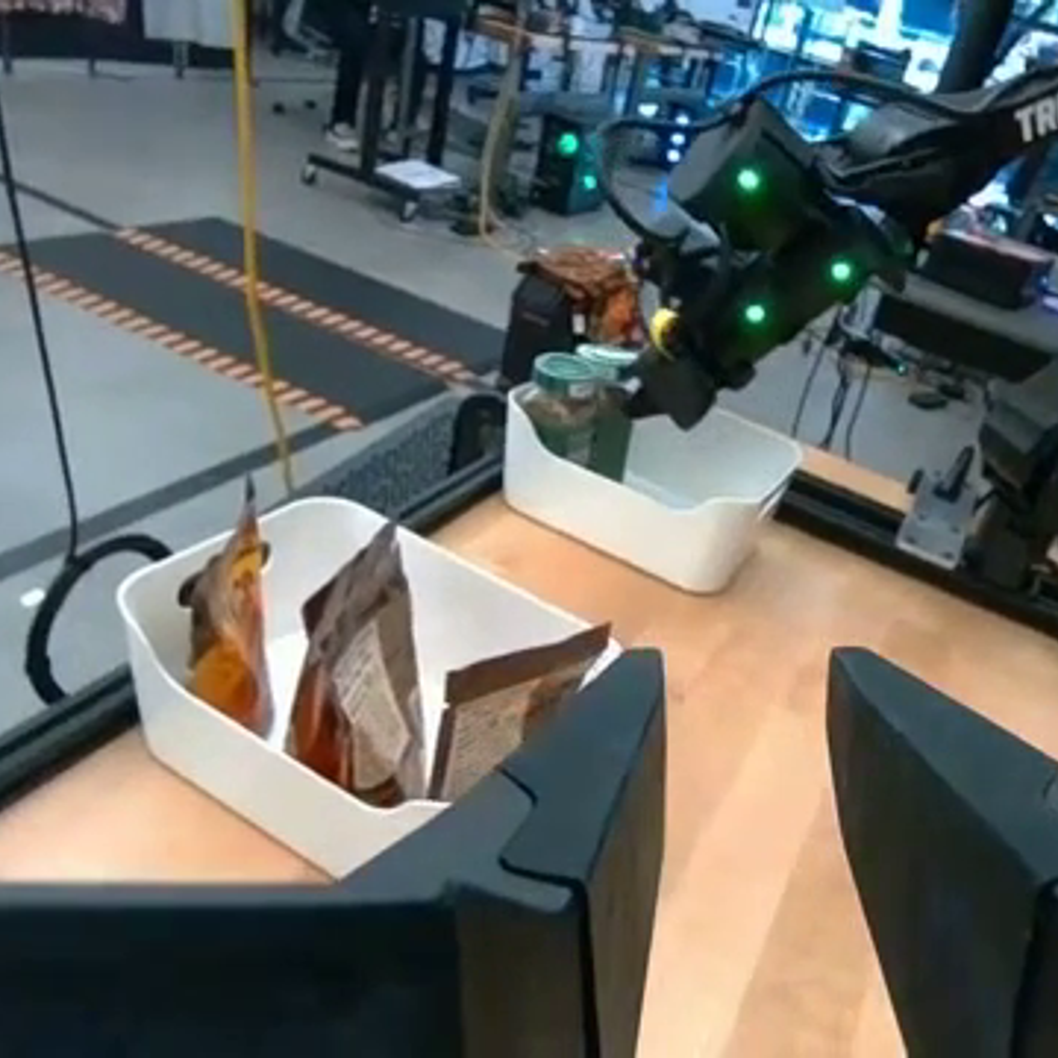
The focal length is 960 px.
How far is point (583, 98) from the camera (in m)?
4.859
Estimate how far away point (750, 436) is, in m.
0.749
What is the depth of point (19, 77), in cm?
484.7
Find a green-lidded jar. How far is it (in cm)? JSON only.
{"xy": [568, 380], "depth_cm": 65.0}
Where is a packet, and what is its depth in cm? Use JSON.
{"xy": [354, 739], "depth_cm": 36.6}
